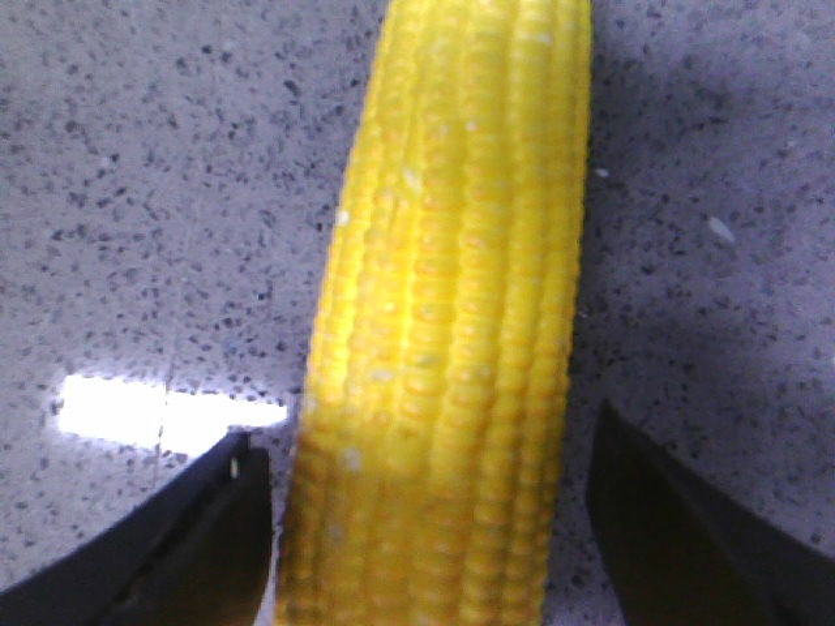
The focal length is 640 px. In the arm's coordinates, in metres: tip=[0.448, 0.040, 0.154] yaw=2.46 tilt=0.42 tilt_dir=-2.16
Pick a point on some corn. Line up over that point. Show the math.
Corn: at (427, 472)
Going straight down, the gripper lands at: (430, 474)
Error right in the image ≈ 0.000 m
Error up in the image ≈ 0.002 m
Image right, in the arm's axes = (cos(yaw), sin(yaw)) = (cos(2.46), sin(2.46)) = (-0.777, 0.630)
Image up, in the arm's axes = (-sin(yaw), cos(yaw)) = (-0.630, -0.777)
Move = error right × image right + error up × image up = 0.000 × (-0.777, 0.630) + 0.002 × (-0.630, -0.777) = (-0.001, -0.002) m
New position = tip + move = (0.448, 0.040) + (-0.001, -0.002) = (0.447, 0.038) m
Length of the move = √((-0.001)² + (-0.002)²) = 0.002 m
Lined up to begin with (within 0.02 m)? 0.002 < 0.02, so yes
